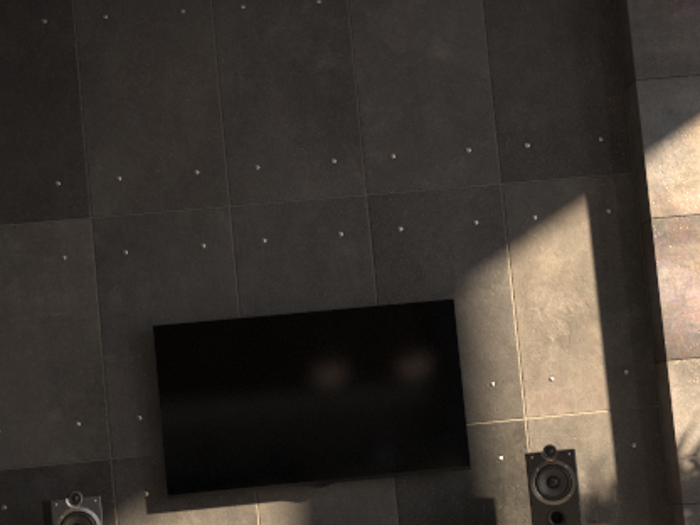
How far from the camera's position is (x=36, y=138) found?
20.8ft

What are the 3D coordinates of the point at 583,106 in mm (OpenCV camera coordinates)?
(1015, -675, 6488)

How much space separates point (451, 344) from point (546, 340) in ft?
1.40

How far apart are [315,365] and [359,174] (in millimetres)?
854

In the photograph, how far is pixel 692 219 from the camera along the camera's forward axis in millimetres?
6247

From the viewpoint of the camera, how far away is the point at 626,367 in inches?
250

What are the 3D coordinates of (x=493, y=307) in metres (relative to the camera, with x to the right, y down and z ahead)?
(0.62, 0.19, 6.35)

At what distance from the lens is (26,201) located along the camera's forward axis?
631 centimetres

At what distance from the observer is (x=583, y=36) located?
6.53 metres

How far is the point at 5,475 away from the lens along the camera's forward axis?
616 centimetres

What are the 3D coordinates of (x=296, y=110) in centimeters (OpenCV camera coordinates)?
(-23, -65, 642)

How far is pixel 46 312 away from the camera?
246 inches

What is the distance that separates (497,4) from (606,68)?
552 millimetres

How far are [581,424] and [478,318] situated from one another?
24.8 inches

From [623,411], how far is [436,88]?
161 cm

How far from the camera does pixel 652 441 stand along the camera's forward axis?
20.7 feet

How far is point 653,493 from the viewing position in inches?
247

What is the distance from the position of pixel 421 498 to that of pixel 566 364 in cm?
85
